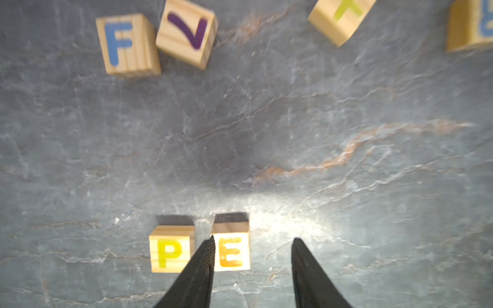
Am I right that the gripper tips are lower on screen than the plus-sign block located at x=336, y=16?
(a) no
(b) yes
b
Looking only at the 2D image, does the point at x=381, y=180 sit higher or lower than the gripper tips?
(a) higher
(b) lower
a
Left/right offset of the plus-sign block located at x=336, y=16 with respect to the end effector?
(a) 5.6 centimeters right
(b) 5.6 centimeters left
a
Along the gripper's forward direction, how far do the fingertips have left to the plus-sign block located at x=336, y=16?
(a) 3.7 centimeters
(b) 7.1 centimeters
b
